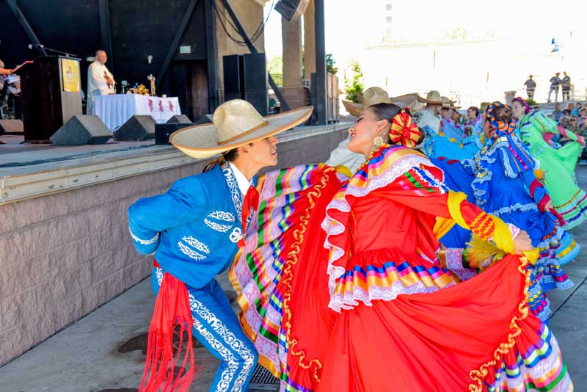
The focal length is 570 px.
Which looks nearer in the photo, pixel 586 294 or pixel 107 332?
pixel 107 332

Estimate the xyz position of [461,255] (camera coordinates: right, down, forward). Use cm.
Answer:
(90, 31, 304)

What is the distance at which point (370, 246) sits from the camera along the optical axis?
2.67 metres

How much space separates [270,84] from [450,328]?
13791 mm

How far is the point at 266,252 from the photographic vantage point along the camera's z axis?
3.07 metres

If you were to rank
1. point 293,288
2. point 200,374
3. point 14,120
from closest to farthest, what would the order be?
point 293,288 < point 200,374 < point 14,120

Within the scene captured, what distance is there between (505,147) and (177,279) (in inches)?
135

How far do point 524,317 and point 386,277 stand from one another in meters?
0.64

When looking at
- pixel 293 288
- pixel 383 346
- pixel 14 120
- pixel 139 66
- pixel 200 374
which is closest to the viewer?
pixel 383 346

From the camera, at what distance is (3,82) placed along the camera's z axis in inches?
470

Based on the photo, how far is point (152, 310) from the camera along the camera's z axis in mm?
4551

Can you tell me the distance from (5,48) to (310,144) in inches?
432

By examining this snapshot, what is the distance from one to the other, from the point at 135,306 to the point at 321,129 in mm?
10661

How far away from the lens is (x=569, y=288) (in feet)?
17.4

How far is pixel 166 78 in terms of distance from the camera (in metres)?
18.2

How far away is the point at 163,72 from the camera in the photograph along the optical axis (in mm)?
17906

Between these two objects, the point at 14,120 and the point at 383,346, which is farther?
the point at 14,120

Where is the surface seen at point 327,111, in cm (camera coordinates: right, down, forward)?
(104, -257, 1739)

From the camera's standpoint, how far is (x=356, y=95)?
22.9ft

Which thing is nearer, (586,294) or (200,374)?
(200,374)

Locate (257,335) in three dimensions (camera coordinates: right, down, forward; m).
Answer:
(-0.19, 0.74, 3.04)

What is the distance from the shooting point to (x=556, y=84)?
105 feet

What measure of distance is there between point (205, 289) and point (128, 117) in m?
8.99
